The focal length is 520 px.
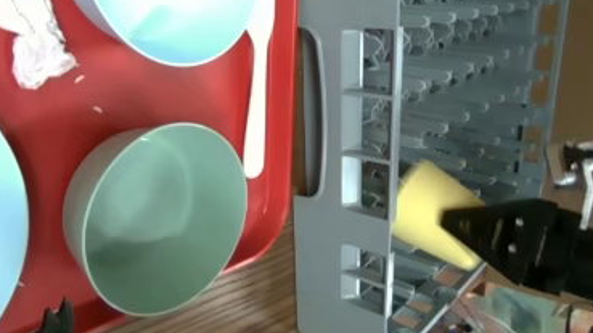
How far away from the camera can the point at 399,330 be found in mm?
528

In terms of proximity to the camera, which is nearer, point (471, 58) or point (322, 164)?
point (322, 164)

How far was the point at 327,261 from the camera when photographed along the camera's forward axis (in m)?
0.481

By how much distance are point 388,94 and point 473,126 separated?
0.887 ft

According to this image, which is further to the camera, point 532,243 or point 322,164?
point 322,164

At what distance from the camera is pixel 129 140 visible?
29.6 centimetres

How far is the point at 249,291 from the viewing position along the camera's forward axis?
464mm

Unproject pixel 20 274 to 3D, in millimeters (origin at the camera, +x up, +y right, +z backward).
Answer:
(-56, -144, -281)

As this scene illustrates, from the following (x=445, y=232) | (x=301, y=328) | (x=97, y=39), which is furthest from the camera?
(x=301, y=328)

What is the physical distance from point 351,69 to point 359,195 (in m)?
0.108

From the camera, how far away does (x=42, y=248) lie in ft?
1.010

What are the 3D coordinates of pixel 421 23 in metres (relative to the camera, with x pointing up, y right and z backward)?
(0.127, 0.111, -0.455)

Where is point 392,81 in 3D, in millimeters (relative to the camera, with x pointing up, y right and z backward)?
(63, 72, -385)

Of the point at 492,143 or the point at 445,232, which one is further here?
the point at 492,143

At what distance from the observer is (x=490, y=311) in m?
3.043

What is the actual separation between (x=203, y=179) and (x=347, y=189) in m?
0.136

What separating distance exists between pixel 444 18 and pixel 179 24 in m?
0.269

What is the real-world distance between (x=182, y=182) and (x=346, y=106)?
14.3cm

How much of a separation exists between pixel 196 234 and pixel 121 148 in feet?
0.328

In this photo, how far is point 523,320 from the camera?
9.595ft

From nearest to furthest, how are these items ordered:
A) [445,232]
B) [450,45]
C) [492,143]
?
[445,232], [450,45], [492,143]

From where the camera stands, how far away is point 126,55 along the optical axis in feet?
1.060

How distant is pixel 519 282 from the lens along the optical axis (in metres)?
0.377
